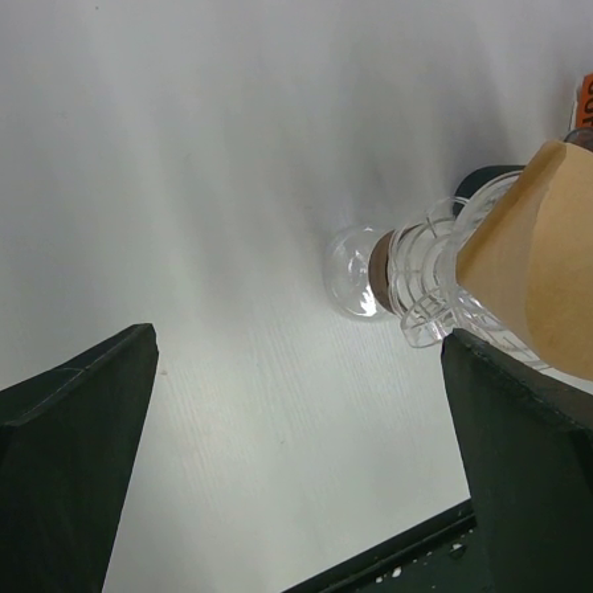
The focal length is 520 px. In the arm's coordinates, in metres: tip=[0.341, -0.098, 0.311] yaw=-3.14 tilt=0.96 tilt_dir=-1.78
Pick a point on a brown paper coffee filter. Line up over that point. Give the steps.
Brown paper coffee filter: at (560, 261)
Where the gripper would land: (201, 320)
Offset right in the picture ≈ 0.139 m
Offset up in the picture ≈ 0.031 m
Picture right, in the arm's axes = (cos(yaw), sin(yaw)) = (cos(-3.14), sin(-3.14)) = (-1.000, -0.002)
Picture up, in the arm's axes = (-sin(yaw), cos(yaw)) = (0.002, -1.000)
Move = offset right × picture right + offset up × picture up = 0.139 × (-1.000, -0.002) + 0.031 × (0.002, -1.000) = (-0.139, -0.031) m
Goal = tip + move = (0.341, -0.098) + (-0.139, -0.031) = (0.202, -0.129) m
Length of the move = √((-0.139)² + (-0.031)²) = 0.142 m
Lined up to begin with (within 0.02 m)? 0.142 ≥ 0.02, so no
